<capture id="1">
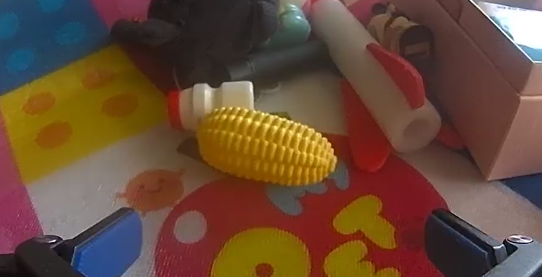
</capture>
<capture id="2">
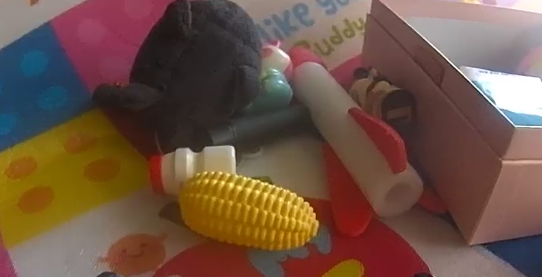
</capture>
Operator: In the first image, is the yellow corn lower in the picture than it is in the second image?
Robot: no
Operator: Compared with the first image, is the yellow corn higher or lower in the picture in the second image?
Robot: lower
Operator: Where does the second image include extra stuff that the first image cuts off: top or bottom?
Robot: top
